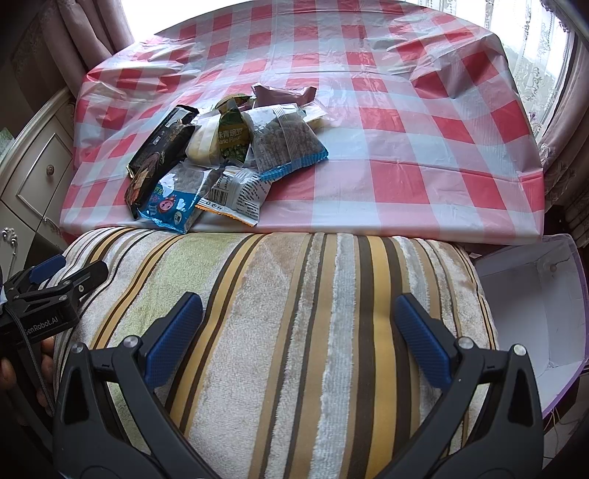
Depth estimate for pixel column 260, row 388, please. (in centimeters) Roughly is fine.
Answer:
8
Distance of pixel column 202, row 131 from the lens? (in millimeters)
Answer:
225
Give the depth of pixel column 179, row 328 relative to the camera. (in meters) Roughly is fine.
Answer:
0.08
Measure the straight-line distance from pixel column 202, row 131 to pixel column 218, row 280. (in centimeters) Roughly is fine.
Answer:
19
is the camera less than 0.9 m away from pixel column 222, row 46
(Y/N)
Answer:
Y
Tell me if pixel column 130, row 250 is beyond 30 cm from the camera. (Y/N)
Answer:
N
